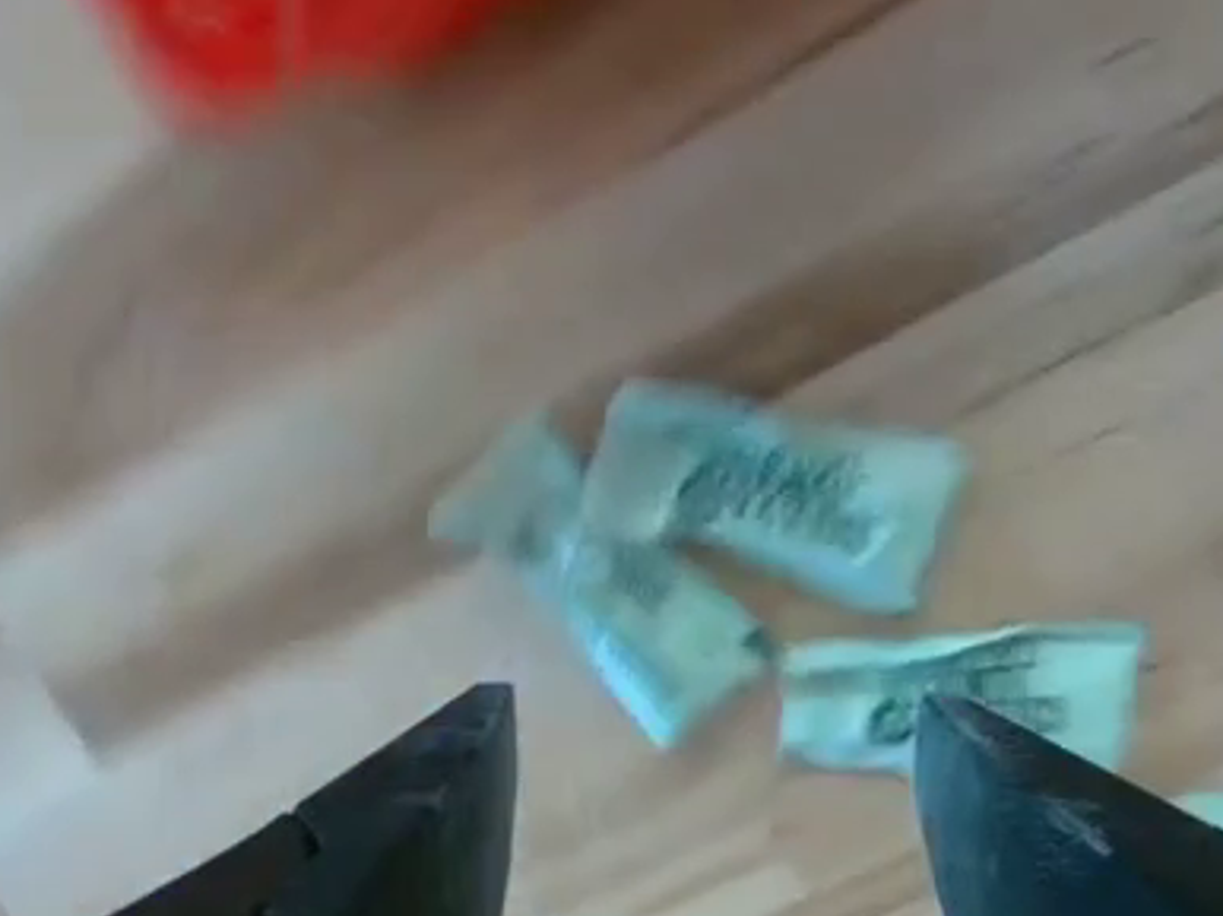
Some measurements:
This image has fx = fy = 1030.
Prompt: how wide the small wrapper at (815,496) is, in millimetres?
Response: Around 26 millimetres, I'd say.

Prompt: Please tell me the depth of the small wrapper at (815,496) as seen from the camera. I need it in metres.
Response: Depth: 0.176 metres.

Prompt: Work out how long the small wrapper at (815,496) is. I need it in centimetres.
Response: Best guess, 6.0 centimetres.

